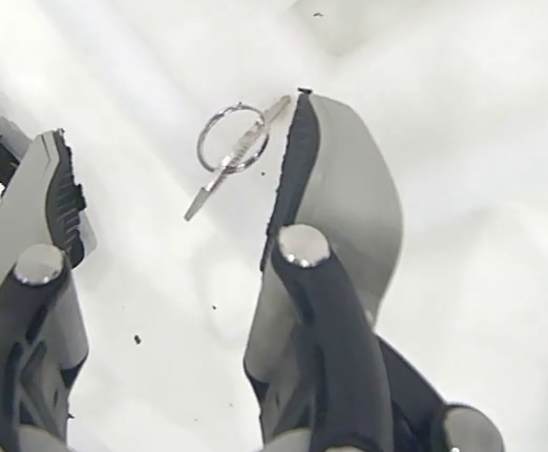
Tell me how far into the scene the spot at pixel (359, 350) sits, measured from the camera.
It's roughly 8.0 cm from the lens.
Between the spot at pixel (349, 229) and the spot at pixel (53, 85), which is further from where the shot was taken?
I think the spot at pixel (53, 85).
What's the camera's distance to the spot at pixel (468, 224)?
Roughly 19.8 cm from the viewpoint.
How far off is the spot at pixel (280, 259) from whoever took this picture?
Its depth is about 9.0 cm.
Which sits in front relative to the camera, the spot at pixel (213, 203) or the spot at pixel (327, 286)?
That would be the spot at pixel (327, 286).
